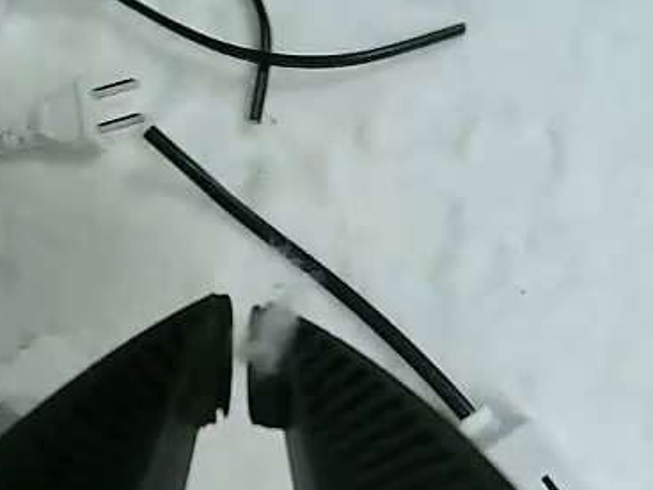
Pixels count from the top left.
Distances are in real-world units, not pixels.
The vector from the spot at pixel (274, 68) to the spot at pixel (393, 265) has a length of 7.4 centimeters.
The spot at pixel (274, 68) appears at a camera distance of 25.4 centimeters.
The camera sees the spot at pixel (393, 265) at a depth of 24.0 centimeters.
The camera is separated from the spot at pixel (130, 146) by 25.6 centimeters.
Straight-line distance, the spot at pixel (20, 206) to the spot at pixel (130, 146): 4.1 centimeters.
